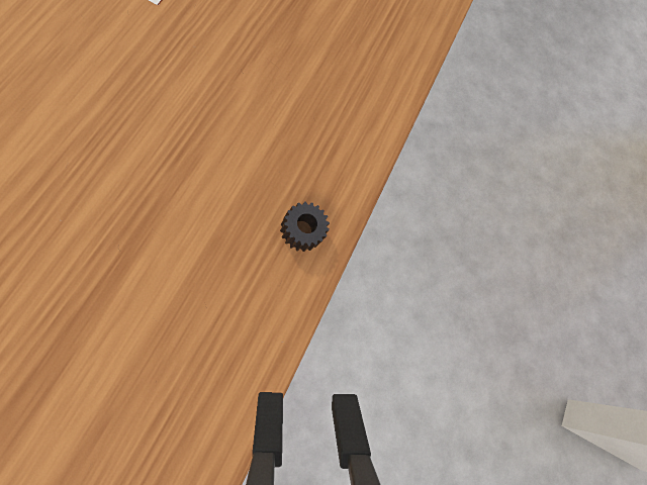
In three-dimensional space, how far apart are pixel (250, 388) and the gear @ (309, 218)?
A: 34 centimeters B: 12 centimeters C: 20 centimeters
B
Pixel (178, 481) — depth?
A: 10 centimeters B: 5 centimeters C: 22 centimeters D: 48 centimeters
C
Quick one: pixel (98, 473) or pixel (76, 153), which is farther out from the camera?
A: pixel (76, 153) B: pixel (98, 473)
A
